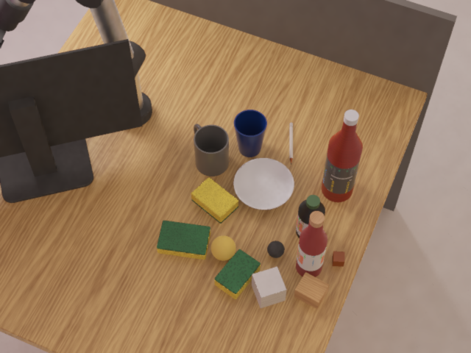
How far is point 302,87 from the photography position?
2.214 meters

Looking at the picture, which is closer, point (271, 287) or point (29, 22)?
point (271, 287)

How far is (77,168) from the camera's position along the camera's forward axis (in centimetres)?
207.1

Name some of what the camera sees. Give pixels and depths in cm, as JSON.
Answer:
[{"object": "ball", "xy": [223, 248], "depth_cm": 190.9}, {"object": "bowl", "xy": [263, 183], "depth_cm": 205.6}]

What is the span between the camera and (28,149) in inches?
77.19

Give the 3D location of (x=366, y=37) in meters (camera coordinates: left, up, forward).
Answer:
(-0.326, 0.348, 2.130)

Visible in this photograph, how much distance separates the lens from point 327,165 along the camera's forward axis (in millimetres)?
1941

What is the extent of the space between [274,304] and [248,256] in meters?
0.122

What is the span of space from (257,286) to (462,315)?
94.3cm

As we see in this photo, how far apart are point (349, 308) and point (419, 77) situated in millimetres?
760

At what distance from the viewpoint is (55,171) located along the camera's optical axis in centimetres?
206.3

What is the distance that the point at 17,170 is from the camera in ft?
6.785

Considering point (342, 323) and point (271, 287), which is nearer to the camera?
point (271, 287)

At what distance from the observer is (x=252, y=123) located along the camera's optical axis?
2.079 m

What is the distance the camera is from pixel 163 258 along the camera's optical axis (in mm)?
1955

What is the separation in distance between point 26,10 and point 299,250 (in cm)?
83.1

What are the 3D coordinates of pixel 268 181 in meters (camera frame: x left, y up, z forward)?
(-0.081, -0.012, 2.059)

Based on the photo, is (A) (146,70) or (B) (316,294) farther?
(A) (146,70)
